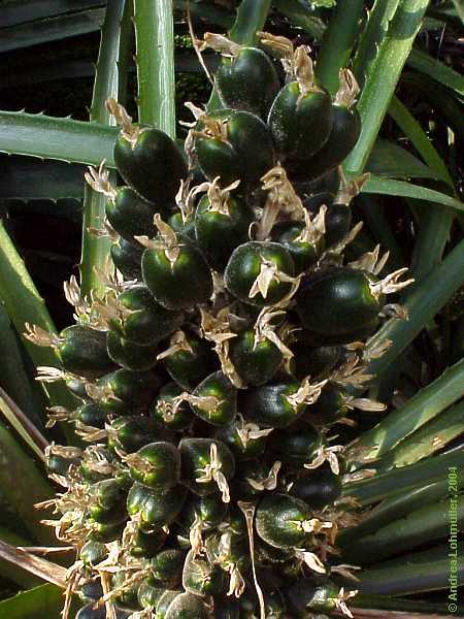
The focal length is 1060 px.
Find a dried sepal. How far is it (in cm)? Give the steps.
Location: (216, 474)
Endpoints: (212, 443), (224, 501)
Size in the image = sqrt((224 - 212)**2 + (501 - 443)**2) = 59 px
True size ~ 2.2 cm
Distance = focal length * true size / size in the image = 1060 * 2.2 / 59 = 39.5 cm
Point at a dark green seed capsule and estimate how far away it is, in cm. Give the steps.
Location: (337, 303)
Endpoints: (297, 308), (382, 298)
Size in the image = sqrt((382 - 297)**2 + (308 - 298)**2) = 86 px
True size ~ 3.1 cm
Distance = focal length * true size / size in the image = 1060 * 3.1 / 86 = 38.2 cm
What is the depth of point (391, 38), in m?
0.560
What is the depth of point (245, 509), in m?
0.412
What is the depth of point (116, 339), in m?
0.397
